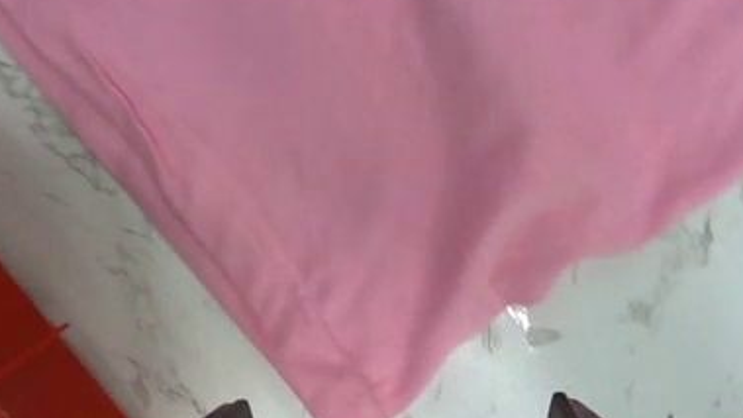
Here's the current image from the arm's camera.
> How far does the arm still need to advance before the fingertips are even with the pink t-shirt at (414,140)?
About 10.6 centimeters
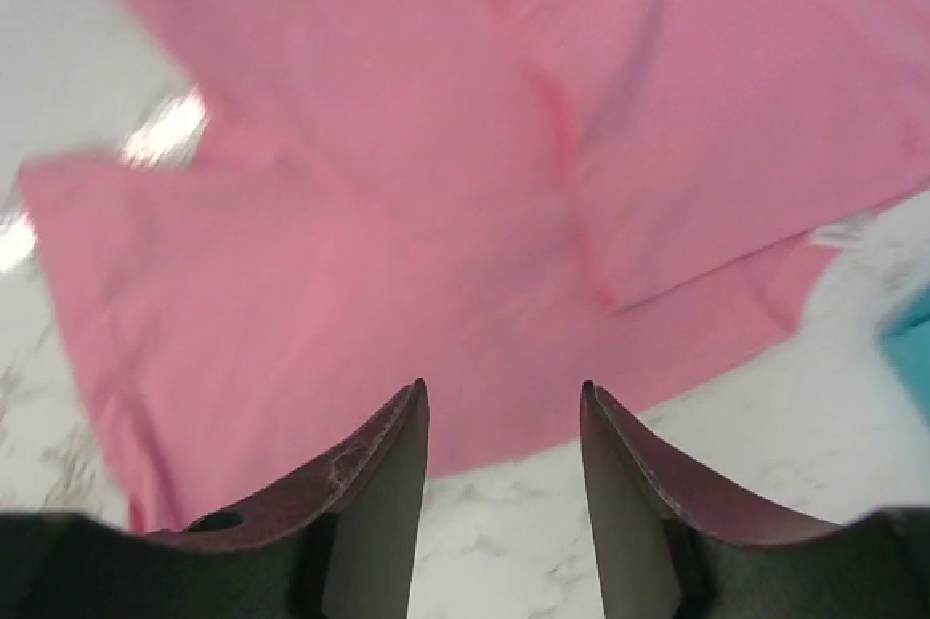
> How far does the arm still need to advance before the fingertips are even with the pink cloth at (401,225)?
About 13.7 centimeters
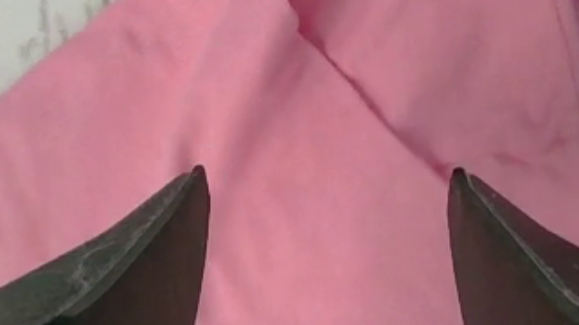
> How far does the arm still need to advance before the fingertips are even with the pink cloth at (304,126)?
About 6.0 centimeters
